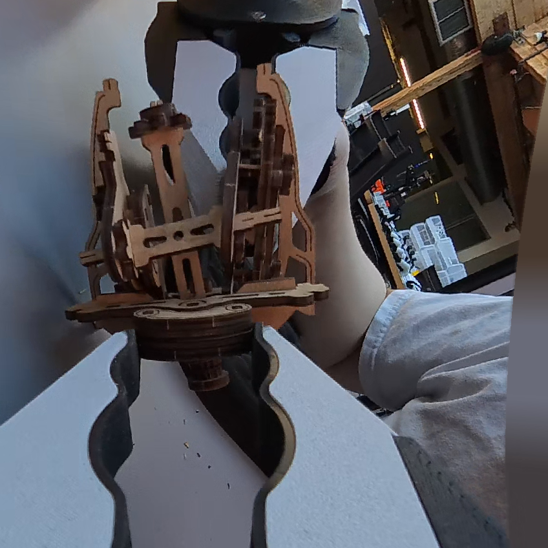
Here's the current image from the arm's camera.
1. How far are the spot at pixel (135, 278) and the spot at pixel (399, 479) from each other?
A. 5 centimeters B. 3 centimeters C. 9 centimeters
C
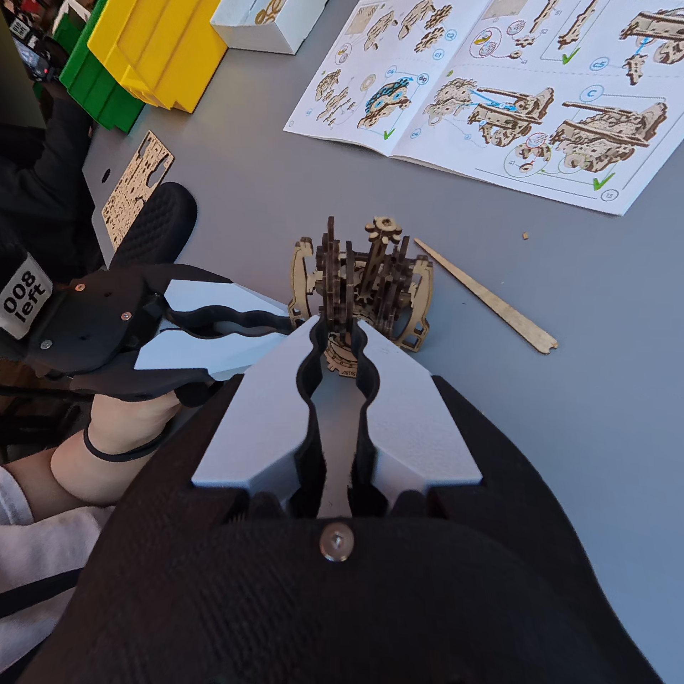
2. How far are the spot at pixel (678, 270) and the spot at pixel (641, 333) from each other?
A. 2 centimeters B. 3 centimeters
B
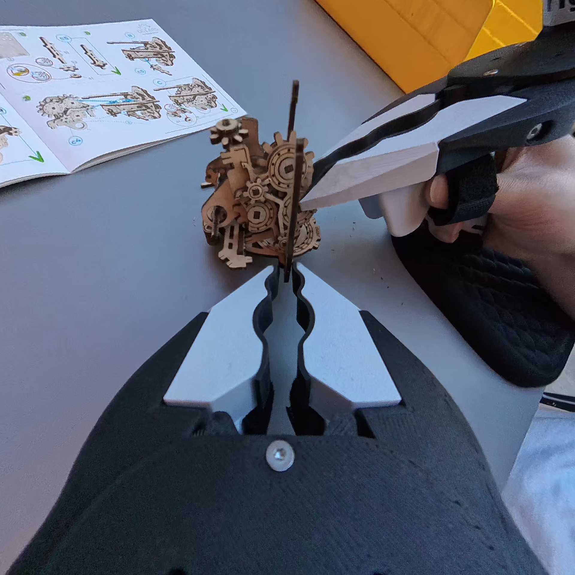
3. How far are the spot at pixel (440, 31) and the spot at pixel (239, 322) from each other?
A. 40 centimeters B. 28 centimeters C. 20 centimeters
A
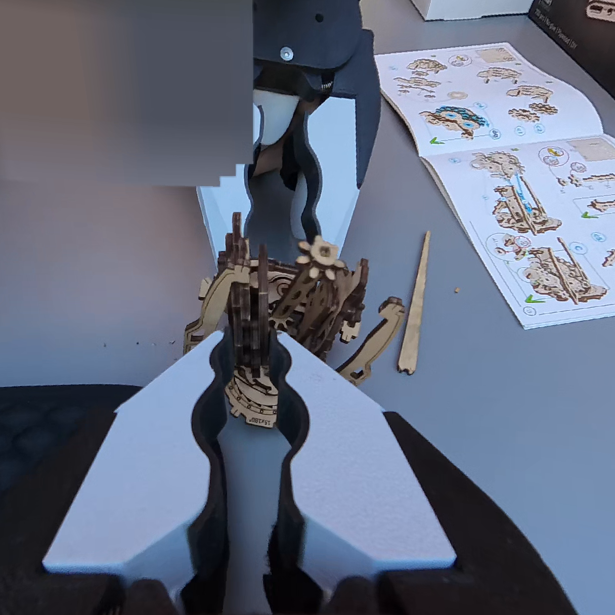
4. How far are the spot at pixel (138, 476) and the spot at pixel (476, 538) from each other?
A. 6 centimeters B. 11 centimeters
A
